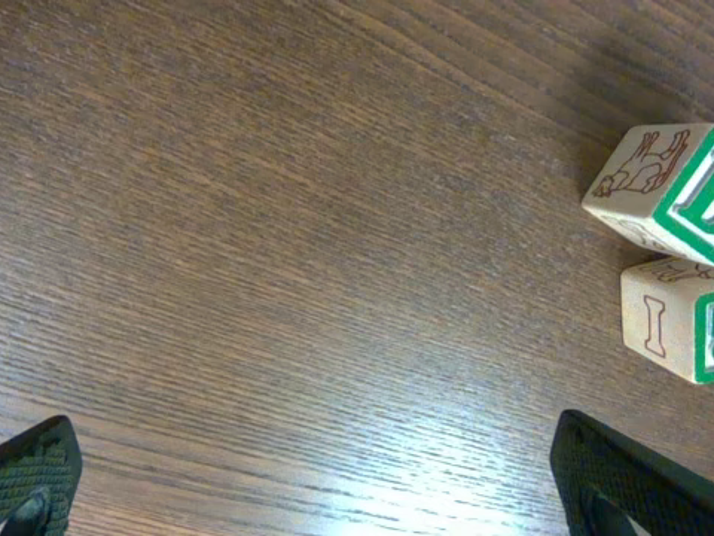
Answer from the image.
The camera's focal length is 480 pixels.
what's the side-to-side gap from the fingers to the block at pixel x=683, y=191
Just about 99 millimeters right.

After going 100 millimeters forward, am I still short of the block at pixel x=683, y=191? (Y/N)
N

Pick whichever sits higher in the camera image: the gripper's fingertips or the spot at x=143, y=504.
The gripper's fingertips are higher in the camera image.

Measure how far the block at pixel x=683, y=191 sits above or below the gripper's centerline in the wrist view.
34 millimeters up relative to the gripper axis.

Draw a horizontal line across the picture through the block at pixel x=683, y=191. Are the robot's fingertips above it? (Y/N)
N.

